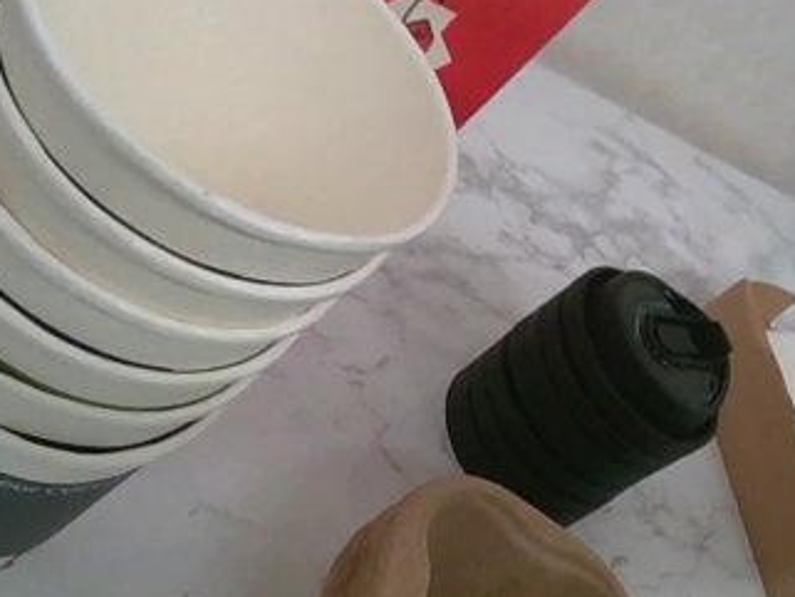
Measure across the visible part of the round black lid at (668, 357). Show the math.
Actual size ≈ 7.5 cm
Opposite edges: (592, 281), (720, 409)
Size in pixels = √((720 - 592)² + (409 - 281)²) = 181 px
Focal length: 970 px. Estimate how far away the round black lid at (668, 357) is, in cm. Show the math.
Depth = focal length · actual size / size in pixels = 970 · 7.5 / 181 = 40.2 cm
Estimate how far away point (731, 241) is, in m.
0.766
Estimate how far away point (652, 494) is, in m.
0.512
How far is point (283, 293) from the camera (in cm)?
16.7
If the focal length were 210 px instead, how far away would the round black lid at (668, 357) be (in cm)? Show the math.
Depth = focal length · actual size / size in pixels = 210 · 7.5 / 181 = 8.7 cm
